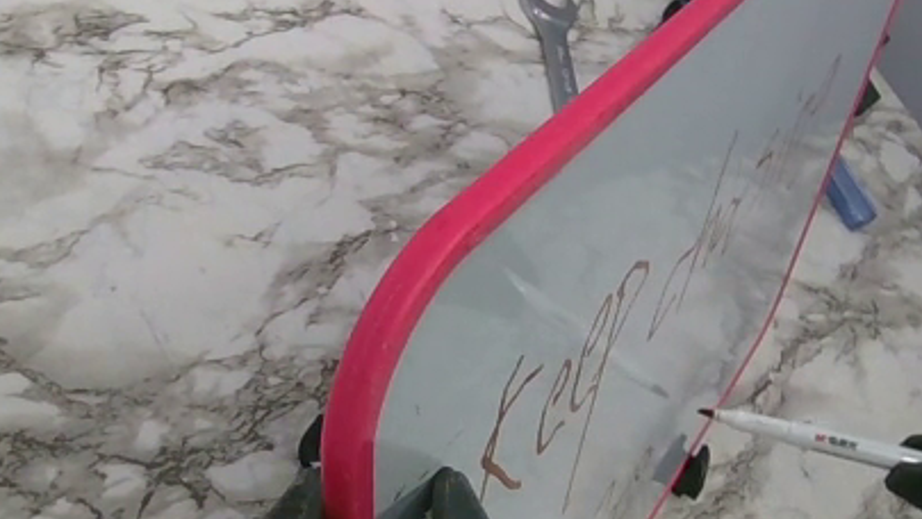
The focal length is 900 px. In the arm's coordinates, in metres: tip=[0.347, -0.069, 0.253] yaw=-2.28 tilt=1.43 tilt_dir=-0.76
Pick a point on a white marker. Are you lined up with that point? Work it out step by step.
White marker: at (813, 438)
Going straight down, the gripper lands at: (383, 492)
Gap right in the image ≈ 0.213 m
Gap up in the image ≈ 0.099 m
Image right, in the arm's axes = (cos(yaw), sin(yaw)) = (cos(-2.28), sin(-2.28)) = (-0.651, -0.759)
Image up, in the arm's axes = (-sin(yaw), cos(yaw)) = (0.759, -0.651)
Move = gap right × image right + gap up × image up = 0.213 × (-0.651, -0.759) + 0.099 × (0.759, -0.651) = (-0.064, -0.226) m
Target = tip + move = (0.347, -0.069) + (-0.064, -0.226) = (0.283, -0.295) m
Distance to move = √((-0.064)² + (-0.226)²) = 0.235 m
Lined up (within 0.02 m)? 0.235 ≥ 0.02, so no
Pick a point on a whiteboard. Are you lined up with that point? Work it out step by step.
Whiteboard: at (540, 347)
Going straight down, the gripper lands at: (383, 492)
Gap right in the image ≈ 0.026 m
Gap up in the image ≈ 0.029 m
Image right, in the arm's axes = (cos(yaw), sin(yaw)) = (cos(-2.28), sin(-2.28)) = (-0.651, -0.759)
Image up, in the arm's axes = (-sin(yaw), cos(yaw)) = (0.759, -0.651)
Move = gap right × image right + gap up × image up = 0.026 × (-0.651, -0.759) + 0.029 × (0.759, -0.651) = (0.005, -0.039) m
Target = tip + move = (0.347, -0.069) + (0.005, -0.039) = (0.352, -0.108) m
Distance to move = √(0.005² + (-0.039)²) = 0.039 m
Lined up (within 0.02 m)? 0.039 ≥ 0.02, so no
